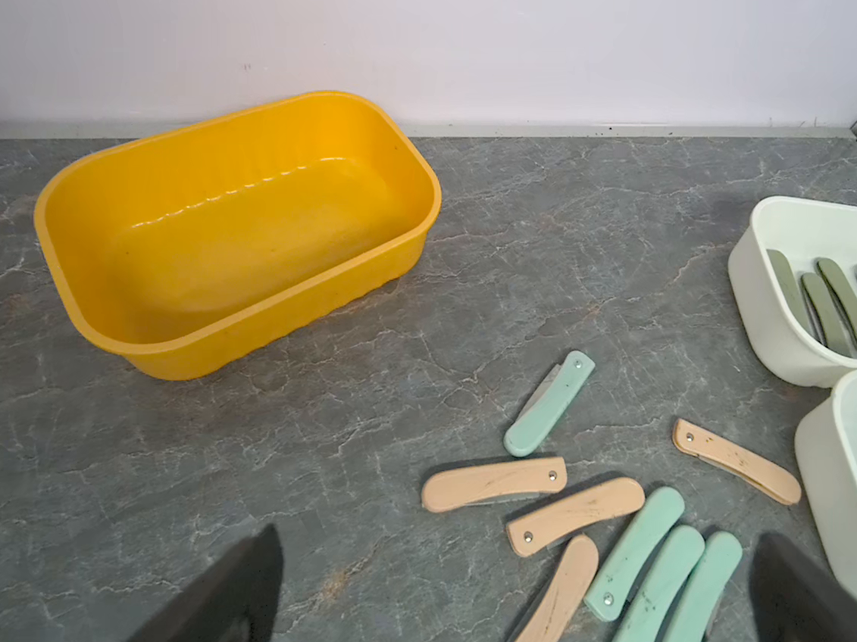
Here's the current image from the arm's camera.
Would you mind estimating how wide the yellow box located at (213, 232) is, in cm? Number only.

16.9

